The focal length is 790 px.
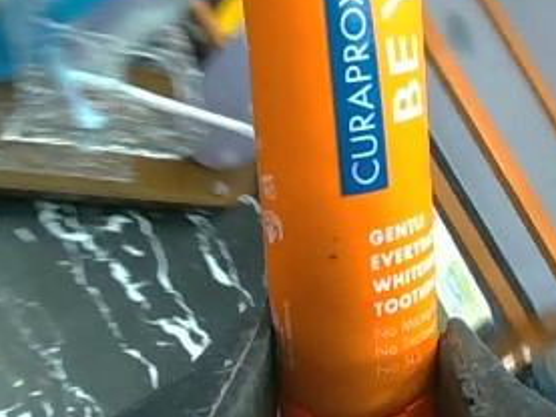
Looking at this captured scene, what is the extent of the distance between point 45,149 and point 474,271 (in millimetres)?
417

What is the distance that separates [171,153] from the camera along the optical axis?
458 millimetres

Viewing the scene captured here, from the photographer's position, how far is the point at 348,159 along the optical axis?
0.11 metres

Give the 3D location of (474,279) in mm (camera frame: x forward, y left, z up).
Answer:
(729, -186, -67)

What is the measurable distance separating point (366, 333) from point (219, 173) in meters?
0.44

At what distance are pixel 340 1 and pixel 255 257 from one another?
0.47m

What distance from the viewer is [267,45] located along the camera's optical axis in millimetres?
115

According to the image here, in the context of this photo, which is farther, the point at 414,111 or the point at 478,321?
the point at 478,321

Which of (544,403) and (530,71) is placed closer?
(544,403)

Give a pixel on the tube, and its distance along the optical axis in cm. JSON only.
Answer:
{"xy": [338, 47], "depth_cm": 11.0}

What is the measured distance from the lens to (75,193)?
0.47 m

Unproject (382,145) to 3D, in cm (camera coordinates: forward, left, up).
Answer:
(11.5, -1.5, 0.9)

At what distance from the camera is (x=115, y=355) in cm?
47.3

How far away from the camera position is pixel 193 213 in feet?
1.83

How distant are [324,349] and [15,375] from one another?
1.139 ft

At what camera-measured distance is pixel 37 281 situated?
46.3cm

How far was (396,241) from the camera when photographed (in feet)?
0.39

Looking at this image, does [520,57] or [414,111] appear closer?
[414,111]
